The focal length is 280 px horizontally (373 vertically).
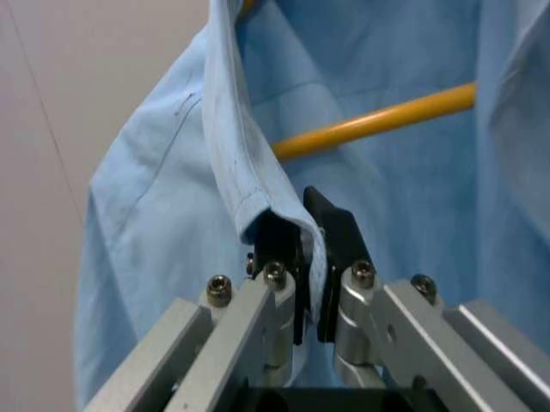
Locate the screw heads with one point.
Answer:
(363,273)

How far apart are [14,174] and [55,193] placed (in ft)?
0.199

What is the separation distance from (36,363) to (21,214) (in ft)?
0.628

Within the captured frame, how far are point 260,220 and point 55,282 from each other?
537 millimetres

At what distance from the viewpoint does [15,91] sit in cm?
46.5

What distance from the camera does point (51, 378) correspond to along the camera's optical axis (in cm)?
47.7

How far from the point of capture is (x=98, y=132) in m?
0.517

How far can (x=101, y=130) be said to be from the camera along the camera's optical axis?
518 millimetres

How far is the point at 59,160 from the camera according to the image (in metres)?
0.497

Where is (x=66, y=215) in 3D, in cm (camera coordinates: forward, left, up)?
(50.0, 37.0, -1.1)

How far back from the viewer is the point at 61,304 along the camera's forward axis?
1.602 ft

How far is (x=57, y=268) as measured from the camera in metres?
0.489

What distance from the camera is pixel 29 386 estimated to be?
1.522ft

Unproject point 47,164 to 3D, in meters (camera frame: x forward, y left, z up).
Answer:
(0.489, 0.396, 0.057)
